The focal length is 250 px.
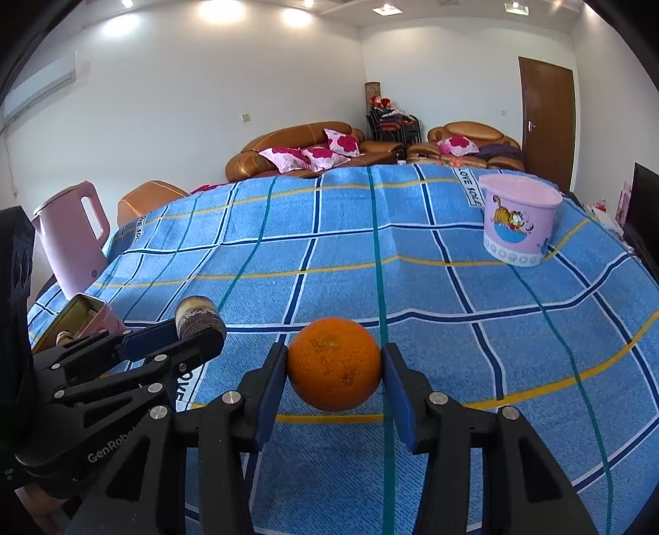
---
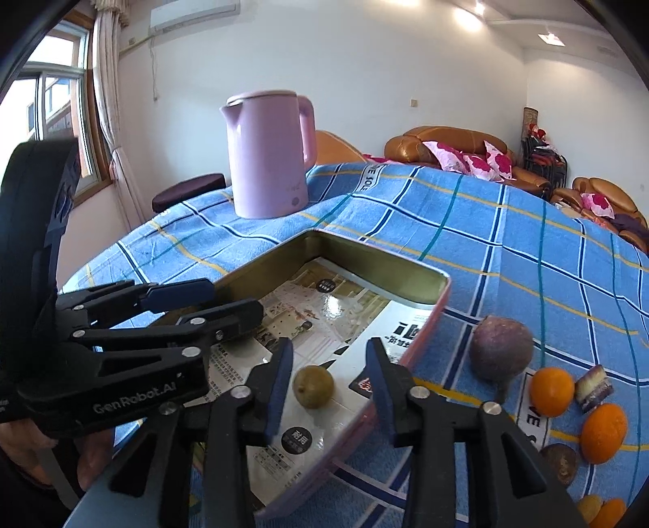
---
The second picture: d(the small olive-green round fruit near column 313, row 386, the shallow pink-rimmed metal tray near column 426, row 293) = 4.7 inches
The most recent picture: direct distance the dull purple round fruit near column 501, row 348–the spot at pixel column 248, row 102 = 16.3 inches
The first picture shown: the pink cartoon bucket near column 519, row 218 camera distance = 7.7 inches
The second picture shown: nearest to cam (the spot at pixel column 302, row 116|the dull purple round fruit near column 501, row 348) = The dull purple round fruit near column 501, row 348
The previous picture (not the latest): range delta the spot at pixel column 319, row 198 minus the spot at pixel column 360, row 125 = -125.3 inches
